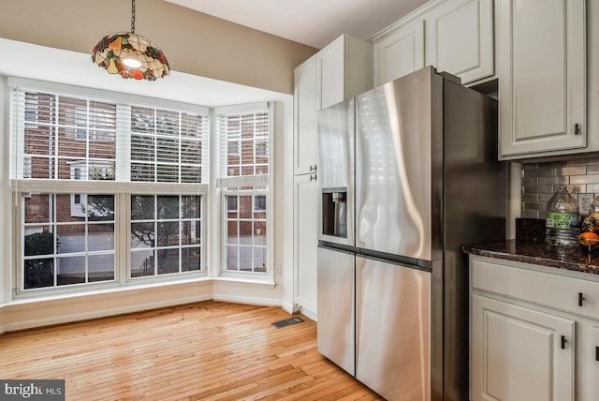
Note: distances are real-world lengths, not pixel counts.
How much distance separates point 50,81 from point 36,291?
197 cm

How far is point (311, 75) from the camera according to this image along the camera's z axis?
2920 millimetres

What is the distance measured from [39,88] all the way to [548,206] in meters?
4.16

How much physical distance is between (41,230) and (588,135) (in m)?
4.16

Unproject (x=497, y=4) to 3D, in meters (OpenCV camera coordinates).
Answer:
(1.16, -1.15, 1.83)

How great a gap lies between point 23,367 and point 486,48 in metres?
3.74

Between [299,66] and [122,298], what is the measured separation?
2.97 m

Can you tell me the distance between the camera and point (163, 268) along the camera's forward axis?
351cm

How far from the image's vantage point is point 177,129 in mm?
3564

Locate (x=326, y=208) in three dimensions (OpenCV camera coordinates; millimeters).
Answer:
(200, 60, 2334)

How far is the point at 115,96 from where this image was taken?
3.18 meters

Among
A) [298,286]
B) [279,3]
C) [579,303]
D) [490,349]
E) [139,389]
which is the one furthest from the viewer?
[298,286]

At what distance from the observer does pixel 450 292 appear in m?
1.66

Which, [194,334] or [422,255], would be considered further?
[194,334]

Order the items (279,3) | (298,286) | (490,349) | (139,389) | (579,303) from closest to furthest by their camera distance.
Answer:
(579,303)
(490,349)
(139,389)
(279,3)
(298,286)

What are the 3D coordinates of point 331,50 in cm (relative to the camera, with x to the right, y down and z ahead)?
(27, -127, 262)

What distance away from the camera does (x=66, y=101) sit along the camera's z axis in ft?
9.91

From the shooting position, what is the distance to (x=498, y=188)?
6.40 ft

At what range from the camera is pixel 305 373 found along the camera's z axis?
2152 mm

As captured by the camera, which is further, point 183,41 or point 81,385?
point 183,41

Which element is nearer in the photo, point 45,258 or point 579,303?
point 579,303

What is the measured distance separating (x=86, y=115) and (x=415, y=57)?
3.09m

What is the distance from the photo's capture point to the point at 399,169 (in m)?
1.71
